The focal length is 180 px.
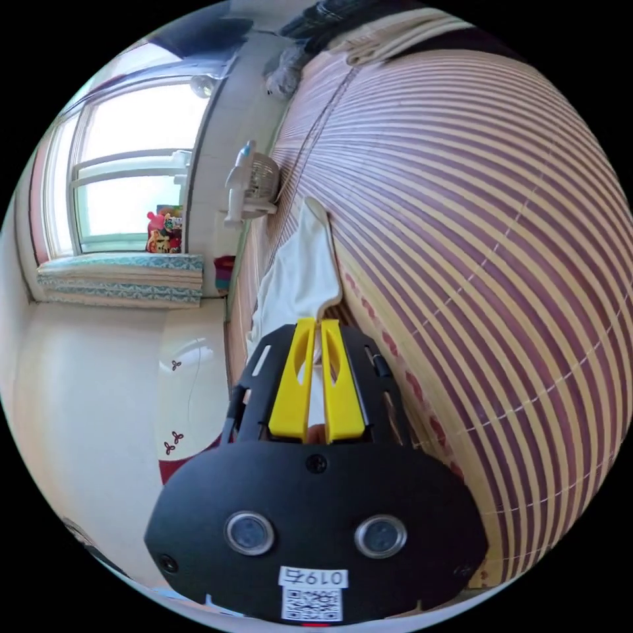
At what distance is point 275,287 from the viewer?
0.425 m

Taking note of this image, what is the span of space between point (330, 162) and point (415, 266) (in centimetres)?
25.0

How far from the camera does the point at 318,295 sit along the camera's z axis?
0.250m

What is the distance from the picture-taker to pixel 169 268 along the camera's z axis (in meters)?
1.353

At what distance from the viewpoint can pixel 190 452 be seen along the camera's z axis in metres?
0.986

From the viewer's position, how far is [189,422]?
3.700 feet

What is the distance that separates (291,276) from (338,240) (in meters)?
0.146

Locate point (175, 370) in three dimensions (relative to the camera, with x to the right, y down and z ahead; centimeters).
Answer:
(-131.7, 44.9, 134.5)

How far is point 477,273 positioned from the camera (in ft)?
0.293

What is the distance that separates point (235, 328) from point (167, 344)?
88.9 cm

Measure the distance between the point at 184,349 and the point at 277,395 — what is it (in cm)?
194.7

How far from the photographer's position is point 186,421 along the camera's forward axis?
44.42 inches

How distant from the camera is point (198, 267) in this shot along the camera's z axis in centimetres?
149.6

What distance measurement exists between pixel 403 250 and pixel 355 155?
0.166m

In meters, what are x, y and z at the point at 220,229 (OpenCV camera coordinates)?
(-0.896, -0.831, 1.413)

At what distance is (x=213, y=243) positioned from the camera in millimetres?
1500

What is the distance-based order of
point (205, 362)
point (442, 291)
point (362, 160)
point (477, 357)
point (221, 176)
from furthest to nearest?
point (205, 362) → point (221, 176) → point (362, 160) → point (442, 291) → point (477, 357)

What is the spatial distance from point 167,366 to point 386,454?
77.32 inches

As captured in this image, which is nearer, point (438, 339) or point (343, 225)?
point (438, 339)

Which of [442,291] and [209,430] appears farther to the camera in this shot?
[209,430]

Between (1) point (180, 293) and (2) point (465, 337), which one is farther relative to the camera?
(1) point (180, 293)

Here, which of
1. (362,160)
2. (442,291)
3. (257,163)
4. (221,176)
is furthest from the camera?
(221,176)

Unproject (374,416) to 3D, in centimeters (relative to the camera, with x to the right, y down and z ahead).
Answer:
(2.1, 3.6, 6.2)
